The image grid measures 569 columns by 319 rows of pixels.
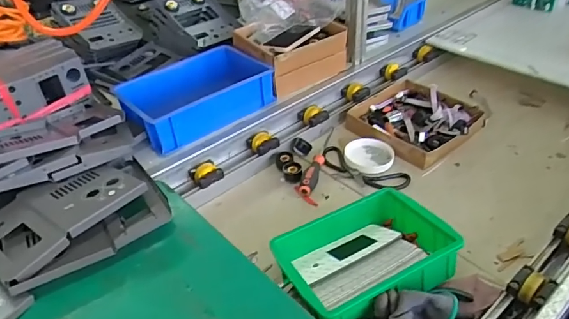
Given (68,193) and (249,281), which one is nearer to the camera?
(249,281)

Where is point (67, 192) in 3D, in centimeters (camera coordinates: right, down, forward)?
(-34.8, 5.4, 72.1)

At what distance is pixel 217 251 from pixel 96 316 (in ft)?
0.591

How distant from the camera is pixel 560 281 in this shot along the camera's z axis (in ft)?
2.016

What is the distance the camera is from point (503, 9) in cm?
131.8

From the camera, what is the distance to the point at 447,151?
908mm

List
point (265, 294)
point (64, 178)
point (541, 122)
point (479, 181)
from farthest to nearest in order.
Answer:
1. point (541, 122)
2. point (479, 181)
3. point (64, 178)
4. point (265, 294)

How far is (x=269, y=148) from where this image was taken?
944 mm

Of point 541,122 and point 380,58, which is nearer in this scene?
point 541,122

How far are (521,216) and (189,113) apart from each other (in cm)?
61.9

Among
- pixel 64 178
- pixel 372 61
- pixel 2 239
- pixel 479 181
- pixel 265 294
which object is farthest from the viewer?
pixel 372 61

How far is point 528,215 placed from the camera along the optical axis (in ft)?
2.401

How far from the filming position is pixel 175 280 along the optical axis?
2.073ft

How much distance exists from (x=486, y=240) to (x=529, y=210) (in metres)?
0.084

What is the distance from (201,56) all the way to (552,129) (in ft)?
2.594

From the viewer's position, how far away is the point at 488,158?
92.3 cm

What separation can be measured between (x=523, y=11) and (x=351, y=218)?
0.956 m

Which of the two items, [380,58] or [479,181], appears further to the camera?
[380,58]

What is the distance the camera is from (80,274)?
650 mm

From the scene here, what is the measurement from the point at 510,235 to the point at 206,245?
498 millimetres

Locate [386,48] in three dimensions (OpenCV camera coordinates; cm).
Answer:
(26.9, -29.5, 118.9)

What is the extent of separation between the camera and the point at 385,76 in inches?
44.71

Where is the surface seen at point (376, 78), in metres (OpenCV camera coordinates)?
(0.231, -0.204, 1.136)
